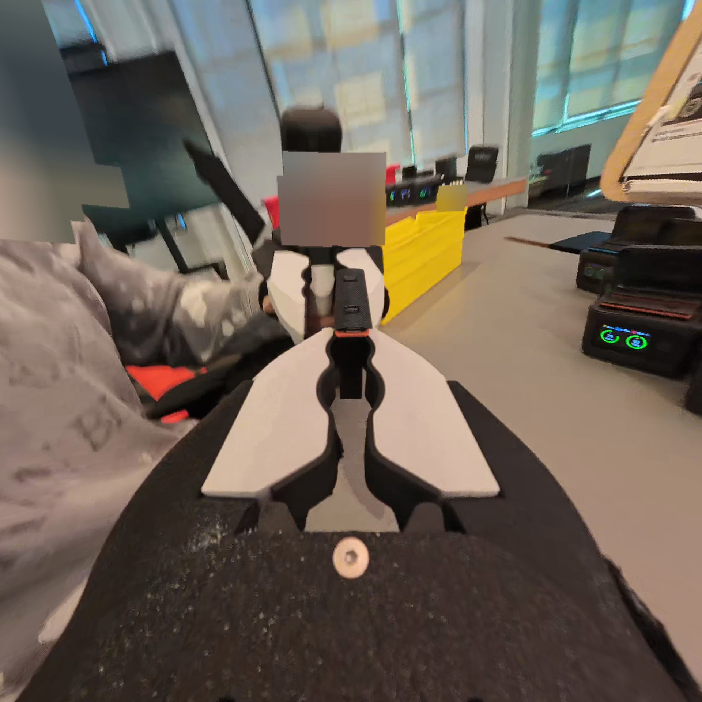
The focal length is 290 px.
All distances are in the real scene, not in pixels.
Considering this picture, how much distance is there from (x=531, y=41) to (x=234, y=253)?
13.015 feet

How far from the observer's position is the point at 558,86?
3.687 metres

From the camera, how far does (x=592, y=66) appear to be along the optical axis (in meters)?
3.670

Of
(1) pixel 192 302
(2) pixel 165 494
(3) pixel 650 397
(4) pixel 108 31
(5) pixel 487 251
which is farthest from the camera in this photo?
(4) pixel 108 31

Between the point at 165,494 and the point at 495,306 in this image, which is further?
the point at 495,306

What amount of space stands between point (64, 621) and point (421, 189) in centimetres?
87.2

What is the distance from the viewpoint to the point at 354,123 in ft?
11.473

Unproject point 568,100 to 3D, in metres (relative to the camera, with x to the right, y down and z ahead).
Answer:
(2.795, -3.212, 3.780)

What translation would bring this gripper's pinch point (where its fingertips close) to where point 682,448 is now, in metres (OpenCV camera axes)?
(0.214, 0.072, 0.046)

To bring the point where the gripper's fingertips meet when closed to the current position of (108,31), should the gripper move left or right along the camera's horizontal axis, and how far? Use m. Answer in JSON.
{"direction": "left", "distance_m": 2.068}

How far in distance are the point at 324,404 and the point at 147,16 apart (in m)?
4.200

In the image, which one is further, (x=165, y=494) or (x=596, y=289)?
(x=596, y=289)

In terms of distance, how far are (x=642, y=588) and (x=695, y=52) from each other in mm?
560

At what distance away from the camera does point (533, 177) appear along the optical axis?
388.5cm

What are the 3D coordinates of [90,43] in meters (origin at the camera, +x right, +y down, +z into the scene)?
(-1.791, -2.116, 2.028)

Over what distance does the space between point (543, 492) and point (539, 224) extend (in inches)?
32.75

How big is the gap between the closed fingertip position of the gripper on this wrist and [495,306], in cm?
33.9

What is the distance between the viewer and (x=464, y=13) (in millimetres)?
3229

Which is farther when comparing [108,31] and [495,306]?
[108,31]

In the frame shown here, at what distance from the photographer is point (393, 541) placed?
0.052m

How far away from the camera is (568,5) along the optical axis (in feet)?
10.933

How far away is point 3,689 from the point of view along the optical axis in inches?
5.26

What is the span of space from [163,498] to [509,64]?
474.7 centimetres

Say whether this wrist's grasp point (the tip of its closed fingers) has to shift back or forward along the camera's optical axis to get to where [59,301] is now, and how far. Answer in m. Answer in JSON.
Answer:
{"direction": "forward", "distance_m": 0.096}

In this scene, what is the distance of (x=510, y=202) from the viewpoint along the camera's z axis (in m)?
3.986

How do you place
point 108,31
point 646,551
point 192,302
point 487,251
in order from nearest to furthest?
point 646,551, point 192,302, point 487,251, point 108,31

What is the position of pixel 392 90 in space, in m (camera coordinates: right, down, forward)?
(0.483, -3.029, 3.430)
